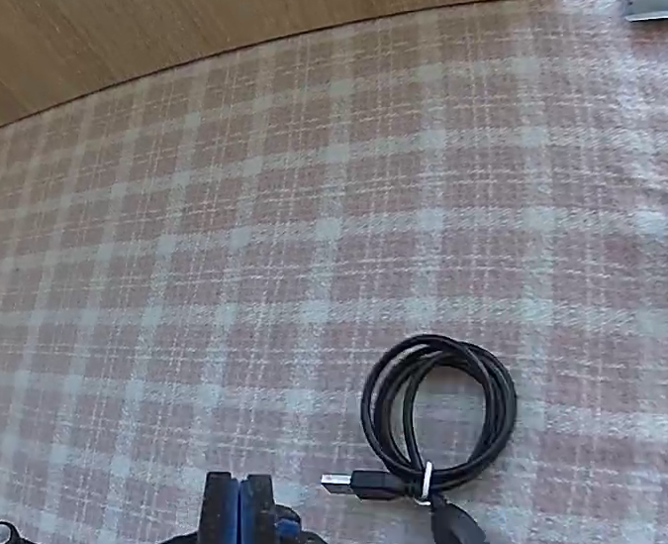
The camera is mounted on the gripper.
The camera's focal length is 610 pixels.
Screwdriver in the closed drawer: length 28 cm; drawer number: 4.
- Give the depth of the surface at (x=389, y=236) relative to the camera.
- It's roughly 26.0 centimeters from the lens.
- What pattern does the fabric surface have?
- Pink and white plaid
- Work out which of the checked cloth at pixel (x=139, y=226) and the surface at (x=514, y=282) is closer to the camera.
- It looks like the surface at (x=514, y=282) is nearer.
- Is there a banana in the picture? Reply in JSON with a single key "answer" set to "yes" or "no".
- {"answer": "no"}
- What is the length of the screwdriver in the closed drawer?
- The screwdriver in the closed drawer is 28 cm long.
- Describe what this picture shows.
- A coiled black USB cable held by a white tie lies on a checked cloth, with dark gripper jaws at the bottom edge and a brown wood-grain surface at the top left.
